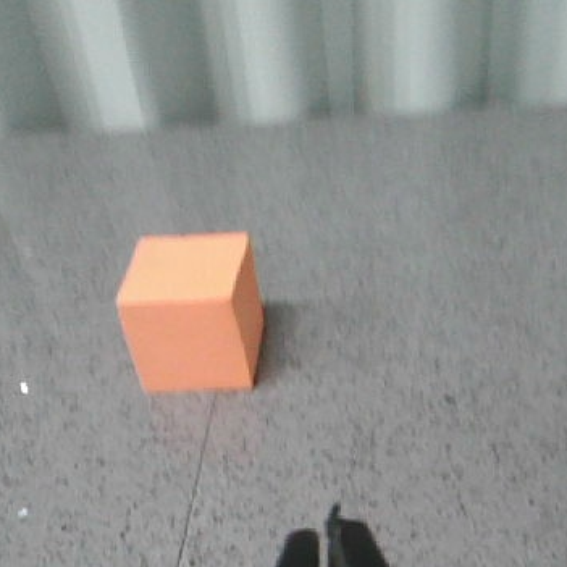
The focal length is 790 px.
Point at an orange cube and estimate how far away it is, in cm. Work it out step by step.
Pixel: (188, 301)
Endpoints: (188, 235), (191, 389)
Span in pixels = √((191 - 188)² + (389 - 235)²) = 154 px
Real span ≈ 8.3 cm
Distance from the camera = focal length × real span / span in pixels = 790 × 8.3 / 154 = 42.6 cm
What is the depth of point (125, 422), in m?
0.41
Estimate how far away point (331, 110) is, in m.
0.70
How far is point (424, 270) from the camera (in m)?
0.49
